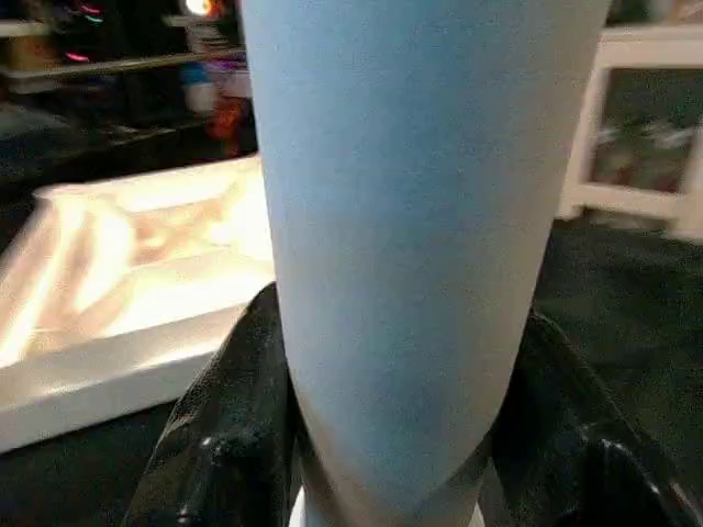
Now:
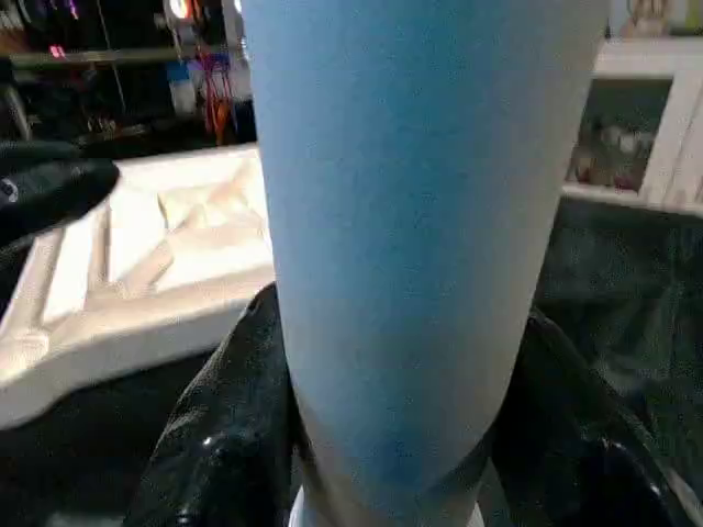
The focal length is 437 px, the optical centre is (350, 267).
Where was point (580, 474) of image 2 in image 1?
on the gripper
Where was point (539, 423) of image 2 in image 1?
on the gripper
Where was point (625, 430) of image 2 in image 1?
on the gripper
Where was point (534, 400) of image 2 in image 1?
on the gripper
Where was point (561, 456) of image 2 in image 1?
on the gripper
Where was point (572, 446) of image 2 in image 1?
on the gripper
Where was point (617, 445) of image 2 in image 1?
on the gripper
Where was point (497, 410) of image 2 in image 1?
on the gripper
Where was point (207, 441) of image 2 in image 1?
on the gripper
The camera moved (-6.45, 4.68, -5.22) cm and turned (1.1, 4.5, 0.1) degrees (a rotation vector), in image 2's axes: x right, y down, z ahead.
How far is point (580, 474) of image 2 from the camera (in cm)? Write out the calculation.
Same point in image 1: it moves with the camera, so can't triangulate
Depth ≈ 6.2 cm
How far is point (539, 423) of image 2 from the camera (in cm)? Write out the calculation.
Same point in image 1: it moves with the camera, so can't triangulate
Depth ≈ 7.0 cm
